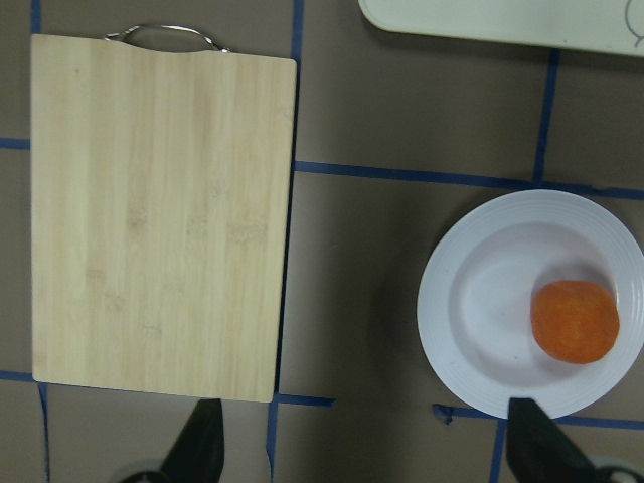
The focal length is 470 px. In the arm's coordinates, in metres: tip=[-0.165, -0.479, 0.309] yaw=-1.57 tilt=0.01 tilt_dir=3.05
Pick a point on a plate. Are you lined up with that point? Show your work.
Plate: at (524, 240)
Spot straight below the gripper: (337, 264)
Offset right in the image ≈ 0.184 m
Offset up in the image ≈ 0.024 m
Image right, in the arm's axes = (cos(yaw), sin(yaw)) = (cos(-1.57), sin(-1.57)) = (0.001, -1.000)
Image up, in the arm's axes = (-sin(yaw), cos(yaw)) = (1.000, 0.001)
Move = offset right × image right + offset up × image up = 0.184 × (0.001, -1.000) + 0.024 × (1.000, 0.001) = (0.024, -0.184) m
New position = tip + move = (-0.165, -0.479) + (0.024, -0.184) = (-0.141, -0.663) m
Length of the move = √(0.024² + (-0.184)²) = 0.186 m
Lined up (within 0.02 m)? 0.186 ≥ 0.02, so no
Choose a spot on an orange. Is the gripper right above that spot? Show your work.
Orange: at (576, 319)
Spot straight below the gripper: (337, 264)
Offset right in the image ≈ 0.212 m
Offset up in the image ≈ -0.042 m
Image right, in the arm's axes = (cos(yaw), sin(yaw)) = (cos(-1.57), sin(-1.57)) = (0.001, -1.000)
Image up, in the arm's axes = (-sin(yaw), cos(yaw)) = (1.000, 0.001)
Move = offset right × image right + offset up × image up = 0.212 × (0.001, -1.000) + (-0.042) × (1.000, 0.001) = (-0.042, -0.212) m
New position = tip + move = (-0.165, -0.479) + (-0.042, -0.212) = (-0.207, -0.691) m
Length of the move = √((-0.042)² + (-0.212)²) = 0.216 m
Lined up (within 0.02 m)? 0.216 ≥ 0.02, so no
